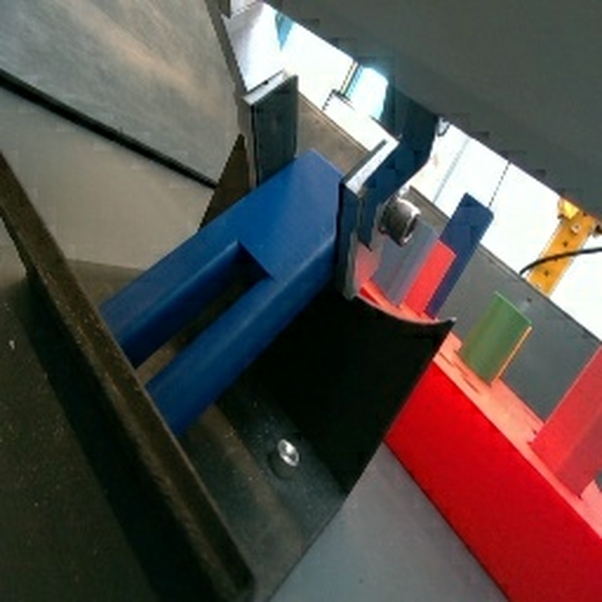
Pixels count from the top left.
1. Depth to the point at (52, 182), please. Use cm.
19.7 cm.
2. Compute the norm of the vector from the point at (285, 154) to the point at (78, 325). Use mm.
95 mm.
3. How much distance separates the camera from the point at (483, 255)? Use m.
0.528 m.
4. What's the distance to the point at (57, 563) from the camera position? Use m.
0.078 m.
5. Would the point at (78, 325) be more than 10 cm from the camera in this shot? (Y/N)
N.
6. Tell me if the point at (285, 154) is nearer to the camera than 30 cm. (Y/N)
Y.
